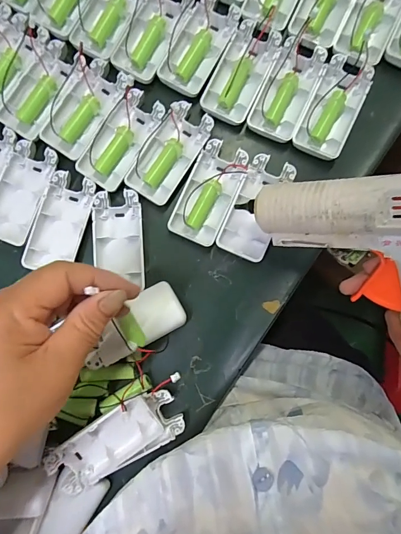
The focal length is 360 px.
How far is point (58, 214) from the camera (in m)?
0.330
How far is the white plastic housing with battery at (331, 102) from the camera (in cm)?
33.3
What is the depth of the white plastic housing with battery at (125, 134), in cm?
34.1
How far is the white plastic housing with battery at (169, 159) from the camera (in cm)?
33.9
